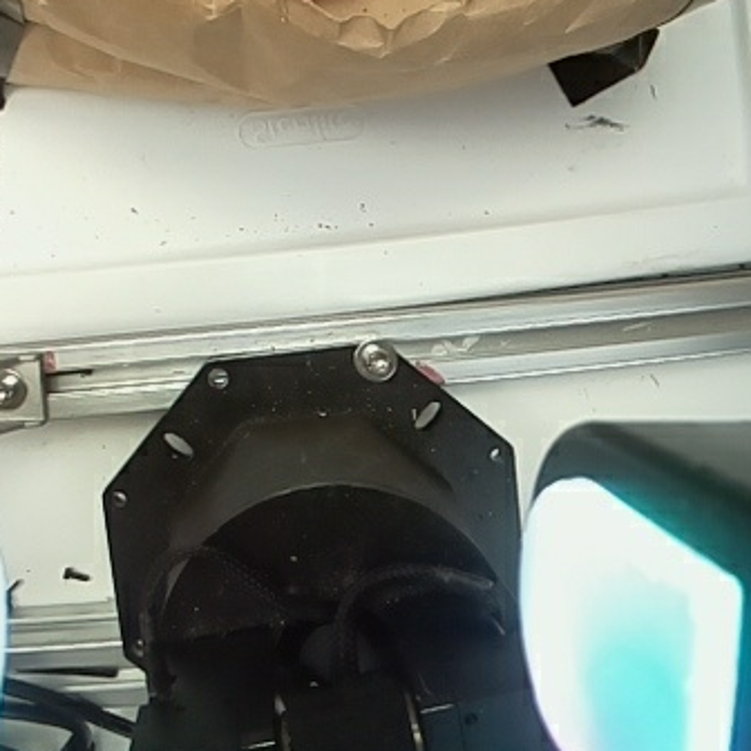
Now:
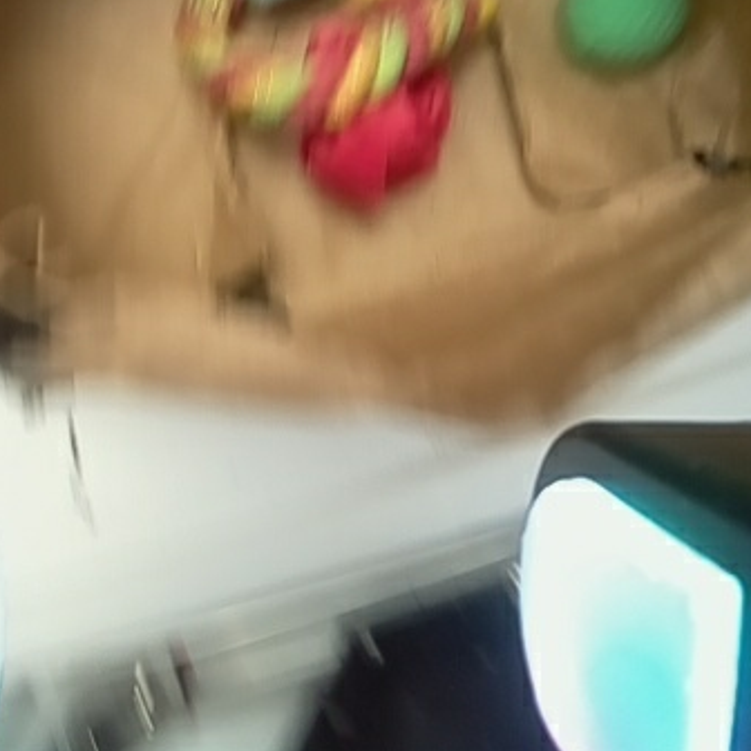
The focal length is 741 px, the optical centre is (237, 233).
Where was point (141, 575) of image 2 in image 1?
[28, 290]
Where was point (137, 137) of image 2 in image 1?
out of view
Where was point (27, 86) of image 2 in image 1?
out of view
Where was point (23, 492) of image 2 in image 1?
out of view
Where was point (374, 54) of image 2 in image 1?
out of view
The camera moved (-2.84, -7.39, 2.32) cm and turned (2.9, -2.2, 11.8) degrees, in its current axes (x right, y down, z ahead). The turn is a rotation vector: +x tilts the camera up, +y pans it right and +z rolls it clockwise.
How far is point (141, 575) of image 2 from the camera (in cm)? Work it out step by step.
In image 1: (28, 290)
Lens distortion: small
Corrected for the turn = (28, 290) rotated by (-2.9, 2.2, -11.8) degrees = (77, 366)
Disparity in y = 366 - 575 = -209 px
Pixels from centre = 366 - 233 = 133 px
Depth = (focal length · move down - pixels from centre · move ahead) / disparity = (741 · (-7.39) - 133 · 2.32) / (-209) = (-5475.99 - 308.56) / (-209) = -5784.55 / (-209) = 27.7 cm
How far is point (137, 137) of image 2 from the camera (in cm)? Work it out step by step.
In image 1: out of view, so can't triangulate
Depth ≈ 27.5 cm
